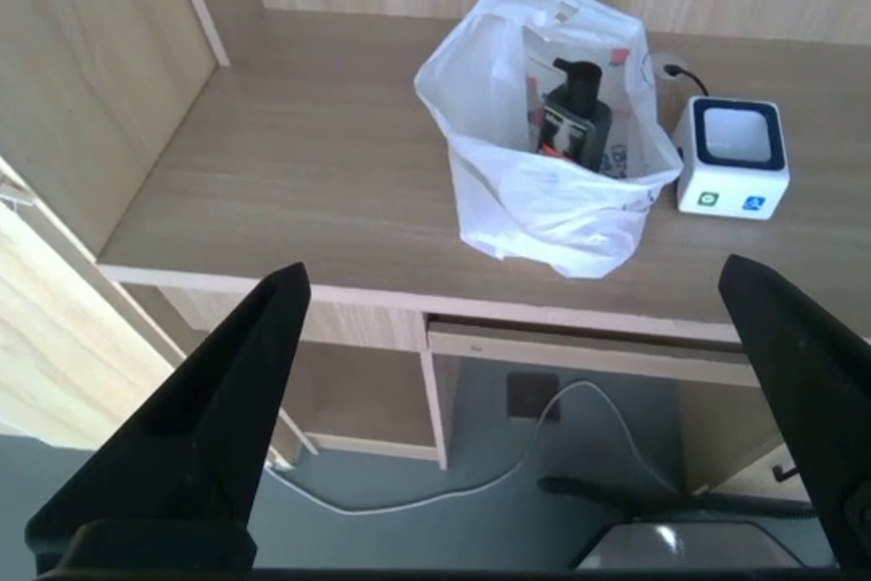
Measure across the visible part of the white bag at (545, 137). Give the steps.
Physical size ~ 21.4 cm
Edges: (450, 164), (655, 106)
Size in pixels = sqrt((655 - 450)**2 + (164 - 106)**2) = 213 px
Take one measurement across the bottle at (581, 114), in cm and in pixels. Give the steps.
Physical size ~ 6.2 cm
Edges: (544, 107), (610, 120)
Size in pixels = sqrt((610 - 544)**2 + (120 - 107)**2) = 67 px
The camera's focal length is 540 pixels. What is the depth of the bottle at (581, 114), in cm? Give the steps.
Depth = focal length * physical size / size in pixels = 540 * 6.2 / 67 = 50.0 cm
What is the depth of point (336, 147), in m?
0.598
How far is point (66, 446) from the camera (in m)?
1.101
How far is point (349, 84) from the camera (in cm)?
66.2
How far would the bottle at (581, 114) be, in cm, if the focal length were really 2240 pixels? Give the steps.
Depth = focal length * physical size / size in pixels = 2240 * 6.2 / 67 = 207.3 cm
